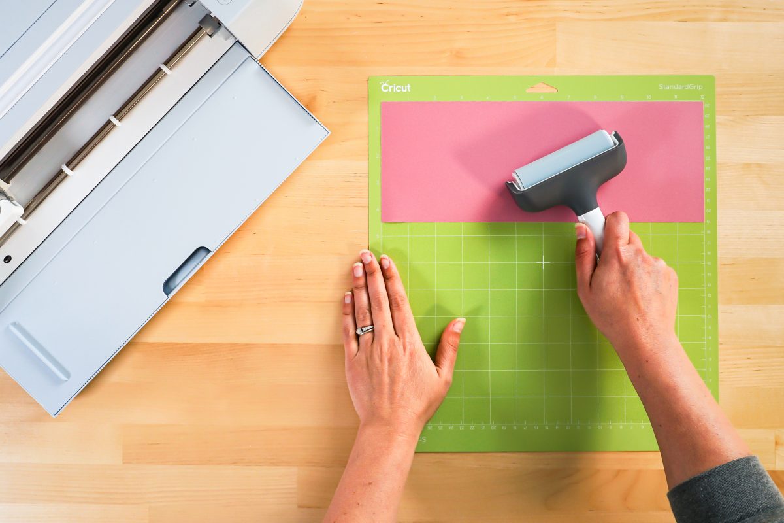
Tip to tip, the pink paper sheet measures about 304 mm.
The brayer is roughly 106 mm across.
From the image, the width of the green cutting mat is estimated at 357 mm.
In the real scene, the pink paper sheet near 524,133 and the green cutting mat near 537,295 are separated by 156 mm, point to point.
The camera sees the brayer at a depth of 535 mm.
